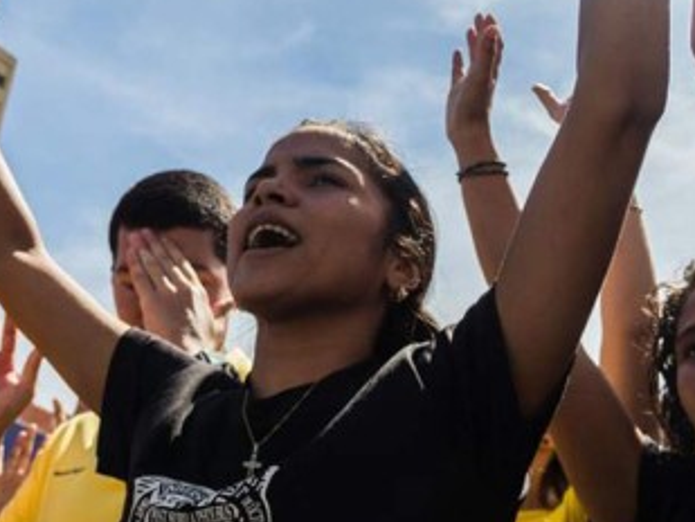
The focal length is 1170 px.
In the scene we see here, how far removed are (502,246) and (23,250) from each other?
104 cm

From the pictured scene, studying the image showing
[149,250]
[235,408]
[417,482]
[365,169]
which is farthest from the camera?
[149,250]

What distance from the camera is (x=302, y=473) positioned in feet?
5.86

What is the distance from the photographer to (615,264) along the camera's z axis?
10.9ft

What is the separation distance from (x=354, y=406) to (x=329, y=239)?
0.51 meters

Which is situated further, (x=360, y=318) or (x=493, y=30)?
(x=493, y=30)

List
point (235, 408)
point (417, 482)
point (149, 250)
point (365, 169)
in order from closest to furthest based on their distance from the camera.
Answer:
1. point (417, 482)
2. point (235, 408)
3. point (365, 169)
4. point (149, 250)

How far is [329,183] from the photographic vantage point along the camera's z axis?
2393 mm

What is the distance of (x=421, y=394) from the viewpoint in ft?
5.95

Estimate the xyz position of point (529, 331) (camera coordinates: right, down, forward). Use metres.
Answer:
(0.27, 0.10, 1.76)

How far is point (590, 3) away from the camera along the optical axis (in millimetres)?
1833

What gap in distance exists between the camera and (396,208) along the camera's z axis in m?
2.45

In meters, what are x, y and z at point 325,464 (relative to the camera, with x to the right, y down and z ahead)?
(-0.03, 0.30, 1.78)

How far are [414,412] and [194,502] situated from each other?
384 mm

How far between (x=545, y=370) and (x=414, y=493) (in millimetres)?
267

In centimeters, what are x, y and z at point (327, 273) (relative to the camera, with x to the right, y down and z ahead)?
(-4, 2, 225)

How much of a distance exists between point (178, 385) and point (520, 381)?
0.71m

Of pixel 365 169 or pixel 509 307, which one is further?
pixel 365 169

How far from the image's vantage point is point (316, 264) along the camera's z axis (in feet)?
7.40

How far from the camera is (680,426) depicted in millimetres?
2865

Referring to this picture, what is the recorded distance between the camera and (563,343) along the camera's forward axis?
5.79 ft

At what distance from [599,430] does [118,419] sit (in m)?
0.99

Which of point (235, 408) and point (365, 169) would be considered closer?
point (235, 408)
